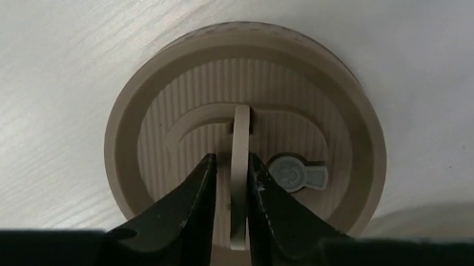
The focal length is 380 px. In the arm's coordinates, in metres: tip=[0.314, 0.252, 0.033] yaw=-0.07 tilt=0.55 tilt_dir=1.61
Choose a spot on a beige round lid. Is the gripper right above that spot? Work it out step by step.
Beige round lid: at (172, 117)
Going straight down, the gripper lands at: (228, 159)
Offset right in the picture: about -0.023 m
Offset up in the picture: about 0.015 m
Picture right, in the arm's axes = (cos(yaw), sin(yaw)) = (cos(-0.07), sin(-0.07)) = (0.998, -0.070)
Picture up, in the arm's axes = (-sin(yaw), cos(yaw)) = (0.070, 0.998)
Move = offset right * picture right + offset up * picture up = -0.023 * (0.998, -0.070) + 0.015 * (0.070, 0.998) = (-0.022, 0.017) m
Target = tip + move = (0.314, 0.252) + (-0.022, 0.017) = (0.292, 0.269) m
Length of the move = sqrt((-0.022)^2 + 0.017^2) = 0.028 m
Lined up (within 0.02 m)? 0.028 >= 0.02, so no
